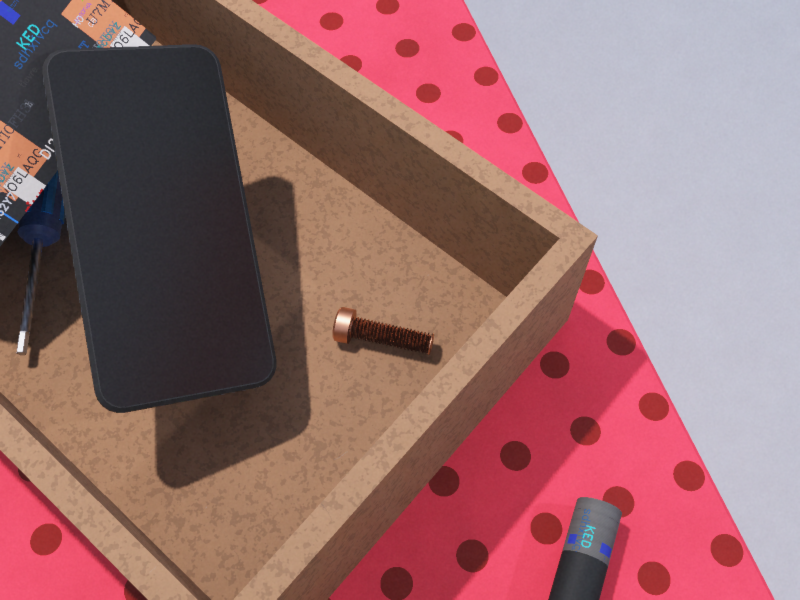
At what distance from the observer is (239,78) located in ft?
1.436

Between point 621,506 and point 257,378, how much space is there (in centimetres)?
15.7

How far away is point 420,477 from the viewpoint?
0.351 metres

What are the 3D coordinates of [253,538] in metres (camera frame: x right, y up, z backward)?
(-0.059, -0.096, -0.361)

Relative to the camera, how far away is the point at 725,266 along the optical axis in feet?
3.989

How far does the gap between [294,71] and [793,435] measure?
93.5 cm

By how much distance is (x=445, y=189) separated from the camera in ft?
1.222

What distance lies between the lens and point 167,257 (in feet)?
1.137

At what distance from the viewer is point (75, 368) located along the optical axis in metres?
0.395

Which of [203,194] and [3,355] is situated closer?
[203,194]

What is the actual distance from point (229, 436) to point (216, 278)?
0.236 feet

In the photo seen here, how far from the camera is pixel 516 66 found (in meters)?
1.376

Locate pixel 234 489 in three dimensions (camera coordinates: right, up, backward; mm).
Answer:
(-68, -78, -370)

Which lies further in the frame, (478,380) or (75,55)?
(75,55)

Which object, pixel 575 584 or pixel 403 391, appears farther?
pixel 403 391

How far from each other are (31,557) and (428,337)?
185 millimetres

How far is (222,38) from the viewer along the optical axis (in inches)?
16.44
